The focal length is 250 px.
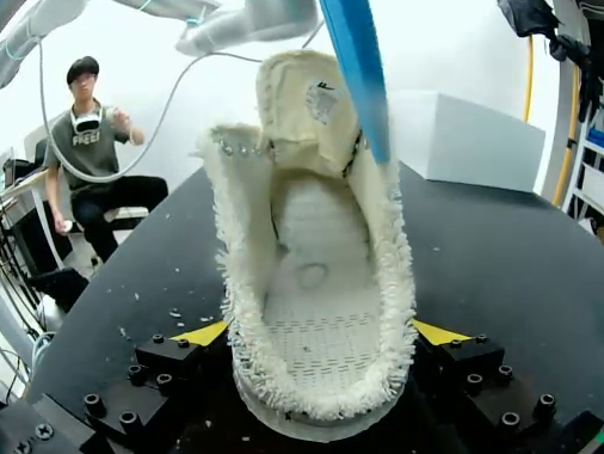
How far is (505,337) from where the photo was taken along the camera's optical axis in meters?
0.104

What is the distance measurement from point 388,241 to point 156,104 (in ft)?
5.664

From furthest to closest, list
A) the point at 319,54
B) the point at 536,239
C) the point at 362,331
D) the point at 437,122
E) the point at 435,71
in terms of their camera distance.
the point at 435,71
the point at 437,122
the point at 536,239
the point at 319,54
the point at 362,331

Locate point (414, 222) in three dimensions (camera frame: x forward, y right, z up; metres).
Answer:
(0.234, 0.111, 0.005)

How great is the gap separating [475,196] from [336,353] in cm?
33.8

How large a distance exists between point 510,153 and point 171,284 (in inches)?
20.77

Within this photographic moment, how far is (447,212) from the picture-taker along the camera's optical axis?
25.7 cm

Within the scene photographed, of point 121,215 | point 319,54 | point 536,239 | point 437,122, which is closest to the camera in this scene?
point 319,54

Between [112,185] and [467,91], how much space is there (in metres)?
2.235

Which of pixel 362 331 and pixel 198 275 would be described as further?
pixel 198 275

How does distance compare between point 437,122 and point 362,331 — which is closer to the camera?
point 362,331

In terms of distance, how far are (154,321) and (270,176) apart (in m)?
0.130

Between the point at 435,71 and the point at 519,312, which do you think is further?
the point at 435,71

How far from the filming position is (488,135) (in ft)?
1.045

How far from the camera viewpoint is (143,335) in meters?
0.114

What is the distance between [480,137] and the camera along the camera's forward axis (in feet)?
1.056

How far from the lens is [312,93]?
0.538 feet

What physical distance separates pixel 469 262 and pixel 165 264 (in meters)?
0.242

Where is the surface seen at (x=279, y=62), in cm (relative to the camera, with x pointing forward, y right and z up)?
(14.9, -1.8, 11.4)

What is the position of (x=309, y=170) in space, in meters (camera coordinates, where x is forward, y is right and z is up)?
(0.196, 0.006, 0.045)

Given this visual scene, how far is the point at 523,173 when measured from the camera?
0.346 meters

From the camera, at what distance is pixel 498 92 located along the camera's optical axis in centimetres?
119.7

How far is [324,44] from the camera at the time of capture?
1.198m
